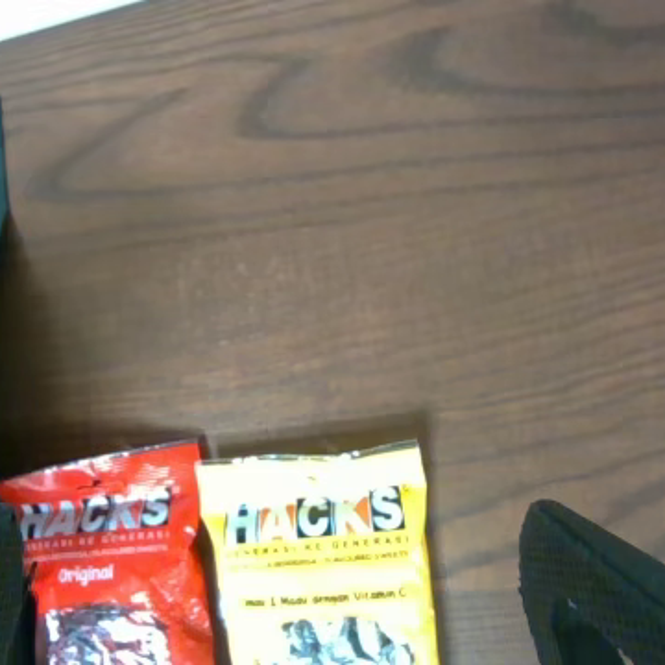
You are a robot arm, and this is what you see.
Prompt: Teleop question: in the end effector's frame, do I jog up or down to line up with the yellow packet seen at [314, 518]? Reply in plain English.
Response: In the gripper's frame, the vertical direction toward the yellow packet seen at [314, 518] is down.

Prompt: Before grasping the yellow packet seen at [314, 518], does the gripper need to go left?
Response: no

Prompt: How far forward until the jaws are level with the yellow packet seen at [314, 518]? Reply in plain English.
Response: Depth-wise, along the approach, the yellow packet seen at [314, 518] lies in front of the fingers by 0.156 m.

